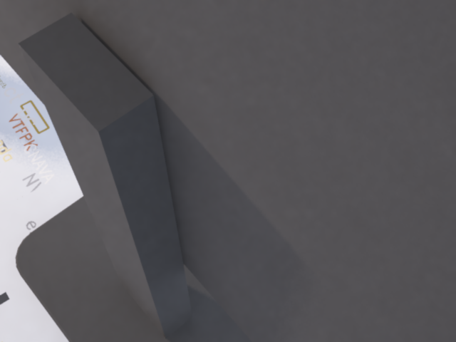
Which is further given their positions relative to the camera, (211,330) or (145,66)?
(211,330)

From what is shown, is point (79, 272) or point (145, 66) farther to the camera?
point (79, 272)

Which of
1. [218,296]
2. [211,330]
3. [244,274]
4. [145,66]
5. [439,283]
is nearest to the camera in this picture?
[439,283]

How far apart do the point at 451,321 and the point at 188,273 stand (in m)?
0.34

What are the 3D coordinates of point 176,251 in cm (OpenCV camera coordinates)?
(-2.9, 4.6, 36.2)

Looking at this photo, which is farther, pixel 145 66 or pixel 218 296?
pixel 218 296

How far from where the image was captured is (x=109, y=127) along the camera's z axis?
234mm

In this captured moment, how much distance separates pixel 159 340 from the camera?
464 mm

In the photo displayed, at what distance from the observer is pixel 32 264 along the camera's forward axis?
494 mm

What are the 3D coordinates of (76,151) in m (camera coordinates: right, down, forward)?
(-0.069, -0.009, 0.293)

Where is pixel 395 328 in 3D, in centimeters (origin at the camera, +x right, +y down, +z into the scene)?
(5.0, 4.7, 19.2)

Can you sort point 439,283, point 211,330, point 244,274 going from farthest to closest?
1. point 211,330
2. point 244,274
3. point 439,283

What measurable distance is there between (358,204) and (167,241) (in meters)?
0.19

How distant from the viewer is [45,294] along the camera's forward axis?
1.580 feet

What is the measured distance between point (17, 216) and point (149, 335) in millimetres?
154

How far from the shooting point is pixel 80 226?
1.673 ft

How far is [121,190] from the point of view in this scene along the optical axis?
272mm

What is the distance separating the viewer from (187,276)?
19.21 inches

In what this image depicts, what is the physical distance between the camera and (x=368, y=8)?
0.381 feet

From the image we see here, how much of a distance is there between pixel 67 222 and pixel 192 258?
0.18 m

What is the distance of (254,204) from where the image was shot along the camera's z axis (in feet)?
0.74

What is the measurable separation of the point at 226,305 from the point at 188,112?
170mm
